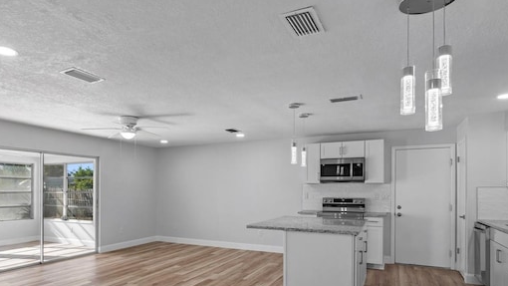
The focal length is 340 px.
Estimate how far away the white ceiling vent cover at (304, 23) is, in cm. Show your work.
Edge pixels: (288, 26), (319, 17)
Real size ≈ 19.9 cm
Size in pixels = √((319 - 288)² + (26 - 17)²) = 32 px
Distance = focal length · real size / size in pixels = 340 · 19.9 / 32 = 211.4 cm
